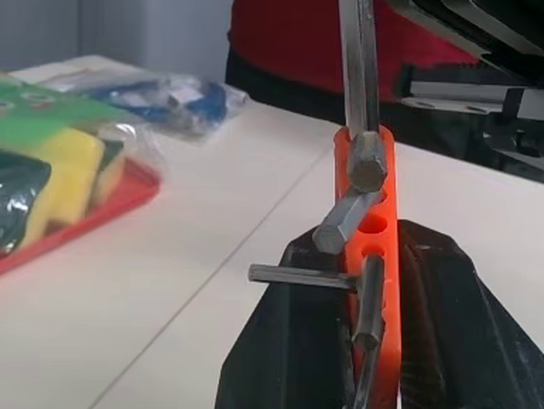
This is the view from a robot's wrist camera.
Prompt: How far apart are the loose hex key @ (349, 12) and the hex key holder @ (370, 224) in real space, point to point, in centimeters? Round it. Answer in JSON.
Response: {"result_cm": 3}

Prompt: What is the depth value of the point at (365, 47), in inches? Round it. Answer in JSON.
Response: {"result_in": 3}

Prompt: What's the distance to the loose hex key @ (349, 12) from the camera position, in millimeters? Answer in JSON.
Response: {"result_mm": 79}

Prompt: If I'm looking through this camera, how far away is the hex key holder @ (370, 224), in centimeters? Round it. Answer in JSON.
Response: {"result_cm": 8}

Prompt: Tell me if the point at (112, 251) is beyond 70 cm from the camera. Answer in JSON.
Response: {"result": false}

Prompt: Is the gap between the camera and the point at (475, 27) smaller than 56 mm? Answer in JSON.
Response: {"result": false}

